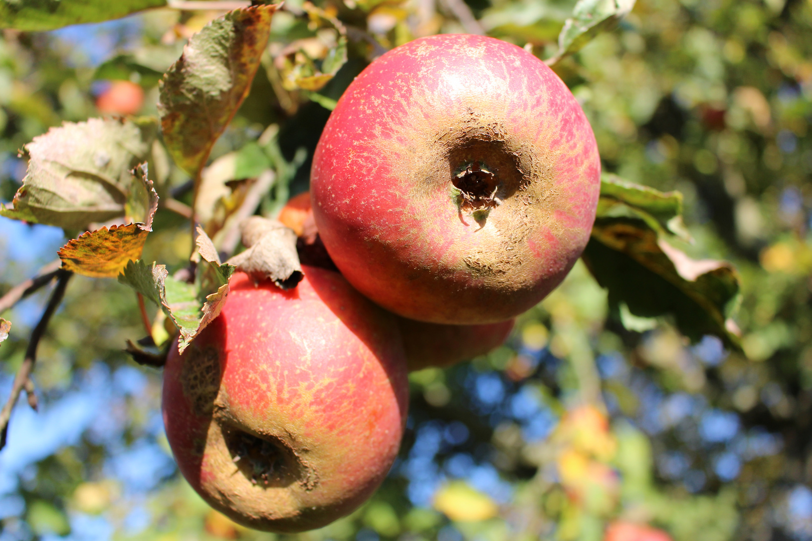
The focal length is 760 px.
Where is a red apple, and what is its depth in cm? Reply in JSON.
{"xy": [455, 181], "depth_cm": 20.1}
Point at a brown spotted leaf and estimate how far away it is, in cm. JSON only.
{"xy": [212, 83], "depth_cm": 22.1}
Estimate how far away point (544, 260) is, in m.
0.200
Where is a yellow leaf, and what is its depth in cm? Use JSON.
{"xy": [104, 251], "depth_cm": 20.0}
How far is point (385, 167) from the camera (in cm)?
19.1
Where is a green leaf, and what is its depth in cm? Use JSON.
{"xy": [662, 278], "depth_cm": 26.8}
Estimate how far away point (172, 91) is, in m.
0.220
